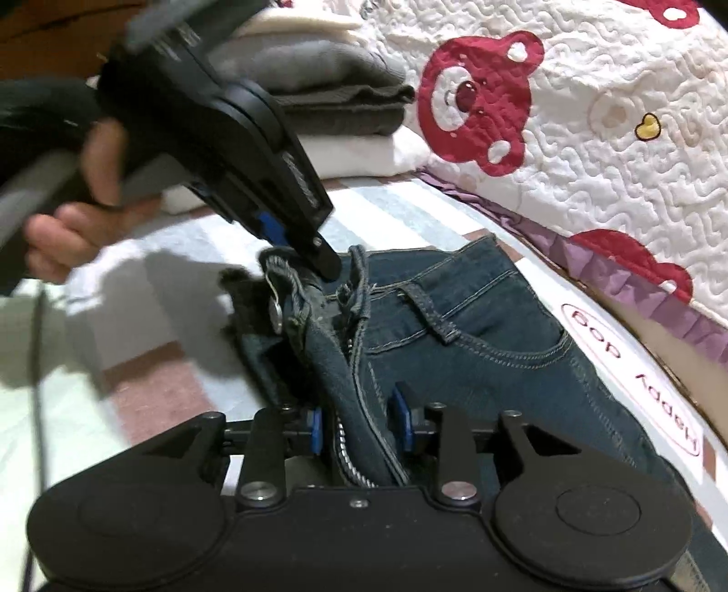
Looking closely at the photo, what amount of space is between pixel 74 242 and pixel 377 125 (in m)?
0.360

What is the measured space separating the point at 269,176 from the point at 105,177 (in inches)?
2.83

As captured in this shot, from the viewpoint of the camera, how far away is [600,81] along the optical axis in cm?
26.2

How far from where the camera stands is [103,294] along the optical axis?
197 millimetres

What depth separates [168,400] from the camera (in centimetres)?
16.2

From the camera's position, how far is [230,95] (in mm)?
98

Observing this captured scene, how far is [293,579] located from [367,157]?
0.439m

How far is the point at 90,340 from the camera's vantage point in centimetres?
16.8

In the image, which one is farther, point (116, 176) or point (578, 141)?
point (578, 141)

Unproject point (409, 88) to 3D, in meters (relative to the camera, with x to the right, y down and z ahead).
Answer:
(0.060, -0.276, 0.343)

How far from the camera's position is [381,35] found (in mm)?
471

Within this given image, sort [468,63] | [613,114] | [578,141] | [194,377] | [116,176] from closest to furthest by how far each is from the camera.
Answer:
1. [116,176]
2. [194,377]
3. [613,114]
4. [578,141]
5. [468,63]

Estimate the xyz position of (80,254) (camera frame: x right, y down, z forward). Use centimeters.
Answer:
(-12.5, -2.7, 11.1)

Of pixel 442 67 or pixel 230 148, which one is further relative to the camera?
pixel 442 67

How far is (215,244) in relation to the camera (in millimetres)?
267

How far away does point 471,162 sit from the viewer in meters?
0.451

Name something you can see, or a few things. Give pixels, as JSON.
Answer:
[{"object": "jeans", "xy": [478, 328]}]
